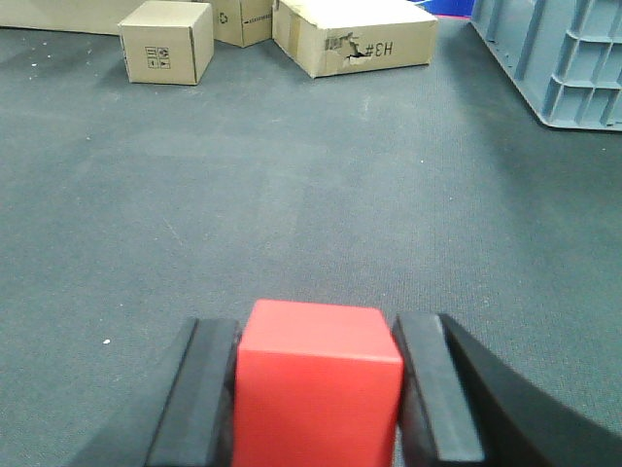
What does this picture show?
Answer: It's a wrist-camera view of a red block between dark gripper fingers, above a dark surface with cardboard boxes and a plastic crate at the far side.
In the actual world, the surface at column 7, row 351 is how far from the point at column 316, row 384? Use a full sentence.
Answer: The point at column 316, row 384 lies at a distance from the surface at column 7, row 351 of about 37.7cm.
how far away is the surface at column 86, row 300 from the camera in this shot
Use a full sentence.
Answer: The z-distance from the camera to the surface at column 86, row 300 is 42.0cm.
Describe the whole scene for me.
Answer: A gripper with two dark fingers holds a red block at the bottom of the frame, over a dark grey-green surface. Several cardboard boxes sit along the back, one with black markings on its side. A grey-blue plastic crate with an open grid of slots is at the top right.
I need to know: is the surface at column 526, row 416 nearer the camera than the point at column 316, row 384 is? Yes or no?
Answer: yes
Please report the distance between the lens and the surface at column 7, row 351. Use a full sentence.
Answer: The range from the camera to the surface at column 7, row 351 is 37.6cm.
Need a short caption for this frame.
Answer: Red block held in a gripper over a dark work surface.
